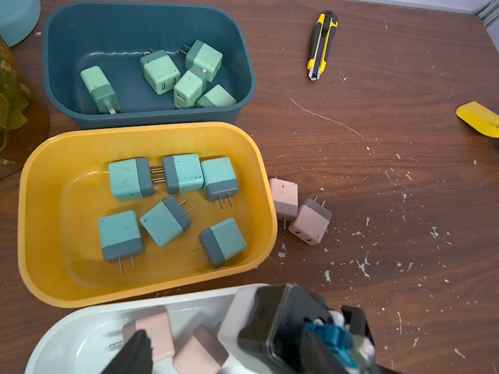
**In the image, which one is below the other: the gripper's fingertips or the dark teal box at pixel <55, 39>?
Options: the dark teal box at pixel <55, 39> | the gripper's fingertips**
the gripper's fingertips

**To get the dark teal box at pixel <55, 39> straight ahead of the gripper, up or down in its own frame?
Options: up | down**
up

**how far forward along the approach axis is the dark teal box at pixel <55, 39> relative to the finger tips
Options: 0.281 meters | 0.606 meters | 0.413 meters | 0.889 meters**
0.281 meters

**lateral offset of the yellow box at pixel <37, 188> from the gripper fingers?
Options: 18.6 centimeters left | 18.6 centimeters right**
18.6 centimeters left

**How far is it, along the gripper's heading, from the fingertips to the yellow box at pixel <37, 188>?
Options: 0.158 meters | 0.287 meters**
0.158 meters

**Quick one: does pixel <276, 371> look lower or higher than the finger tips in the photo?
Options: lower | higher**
lower

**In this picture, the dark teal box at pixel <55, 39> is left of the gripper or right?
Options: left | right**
left

